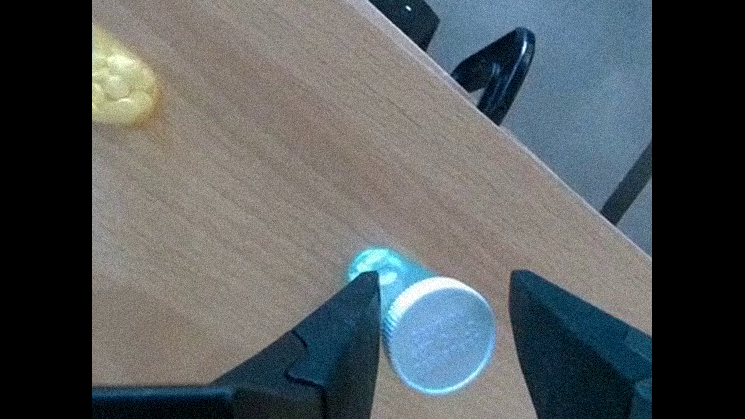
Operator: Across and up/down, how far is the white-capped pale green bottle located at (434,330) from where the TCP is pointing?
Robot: left: 0.2 inches, then down: 0.1 inches
